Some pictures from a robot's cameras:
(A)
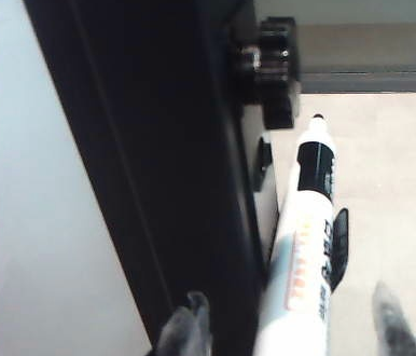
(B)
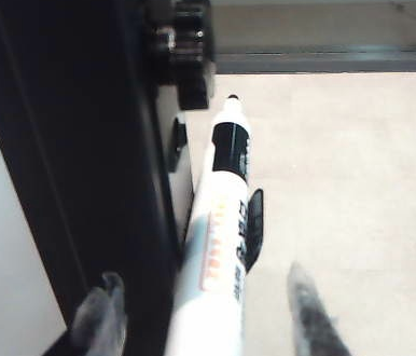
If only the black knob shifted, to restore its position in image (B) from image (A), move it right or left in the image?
left
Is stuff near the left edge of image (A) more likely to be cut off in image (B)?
yes
